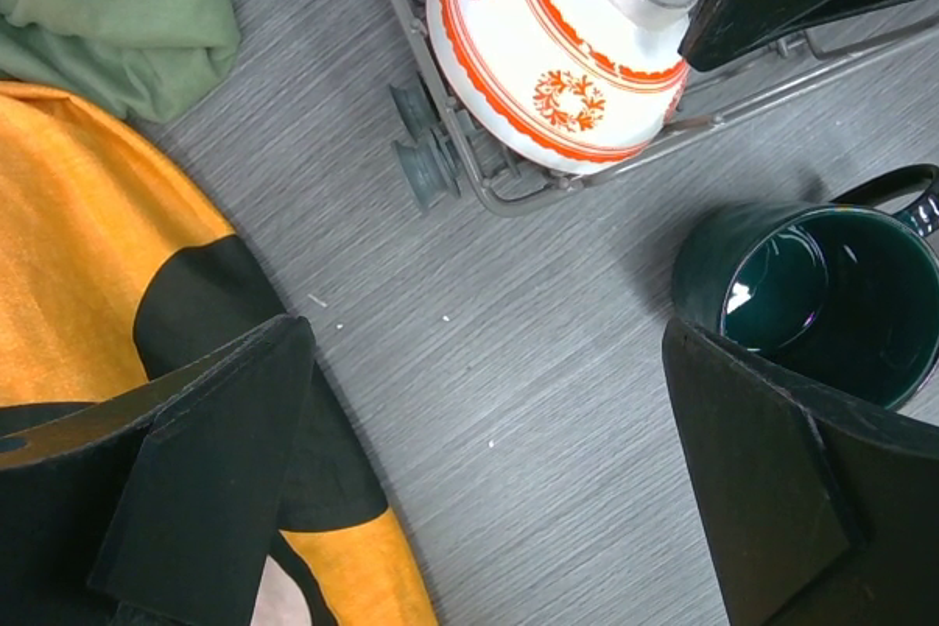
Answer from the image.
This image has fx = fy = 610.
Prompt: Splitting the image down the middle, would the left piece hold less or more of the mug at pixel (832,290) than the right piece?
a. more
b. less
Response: b. less

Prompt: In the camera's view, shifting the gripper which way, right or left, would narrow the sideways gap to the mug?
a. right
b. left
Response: a. right

